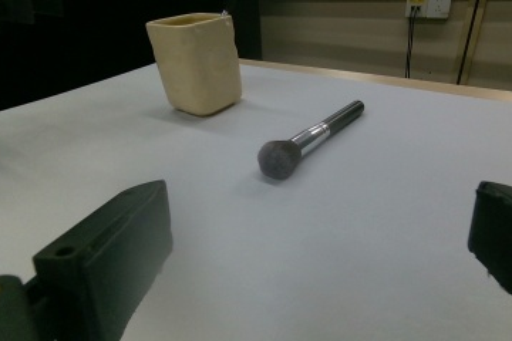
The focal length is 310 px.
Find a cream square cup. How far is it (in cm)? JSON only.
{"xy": [192, 39], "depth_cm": 33.4}
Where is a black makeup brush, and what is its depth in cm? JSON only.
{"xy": [282, 152], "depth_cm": 25.8}
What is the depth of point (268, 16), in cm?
167.6
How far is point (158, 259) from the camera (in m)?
0.08
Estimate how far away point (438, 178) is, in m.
0.26
